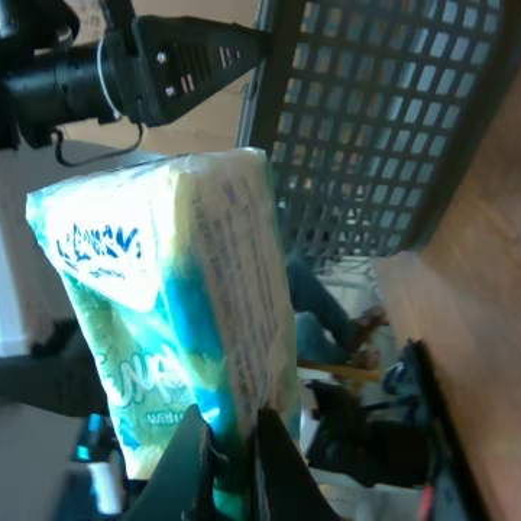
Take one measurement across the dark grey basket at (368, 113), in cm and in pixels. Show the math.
Real span ≈ 27.9 cm
Edges: (242, 128), (484, 128)
Span in the image = 484 − 242 = 242 px
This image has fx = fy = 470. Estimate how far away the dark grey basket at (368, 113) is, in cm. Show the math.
Distance from the camera = focal length × real span ÷ span in the image = 470 × 27.9 ÷ 242 = 54.2 cm
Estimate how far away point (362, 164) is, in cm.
55.7
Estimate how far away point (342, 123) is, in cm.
51.9
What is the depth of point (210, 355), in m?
0.074
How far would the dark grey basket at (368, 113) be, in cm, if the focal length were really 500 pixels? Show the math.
Distance from the camera = focal length × real span ÷ span in the image = 500 × 27.9 ÷ 242 = 57.6 cm
